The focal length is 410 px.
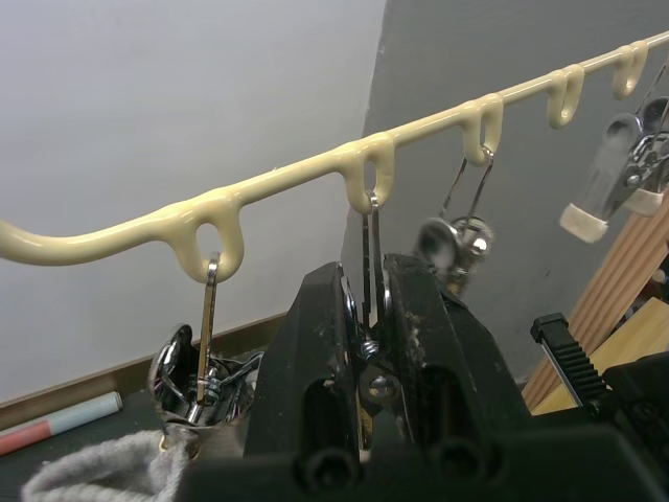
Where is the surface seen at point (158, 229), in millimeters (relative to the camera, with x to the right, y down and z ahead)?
(-41, -5, 93)

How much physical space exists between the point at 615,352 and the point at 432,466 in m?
0.452

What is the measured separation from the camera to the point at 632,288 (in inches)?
16.60

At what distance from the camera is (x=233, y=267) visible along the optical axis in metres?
0.106

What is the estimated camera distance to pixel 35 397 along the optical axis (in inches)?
32.84

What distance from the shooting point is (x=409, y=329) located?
0.232ft

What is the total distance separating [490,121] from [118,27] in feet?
2.231

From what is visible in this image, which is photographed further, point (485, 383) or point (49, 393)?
point (49, 393)

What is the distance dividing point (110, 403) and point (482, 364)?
102.0cm

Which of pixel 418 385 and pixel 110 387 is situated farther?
pixel 110 387

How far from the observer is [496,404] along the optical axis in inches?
2.41

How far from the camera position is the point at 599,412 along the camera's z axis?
17.5 centimetres

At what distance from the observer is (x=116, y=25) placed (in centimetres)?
61.0

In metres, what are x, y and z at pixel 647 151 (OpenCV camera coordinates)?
(0.132, -0.043, 0.176)

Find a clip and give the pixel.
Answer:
(369,313)

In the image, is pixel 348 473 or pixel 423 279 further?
pixel 423 279

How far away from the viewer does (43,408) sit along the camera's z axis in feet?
2.803

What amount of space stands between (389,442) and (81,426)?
1.018 m
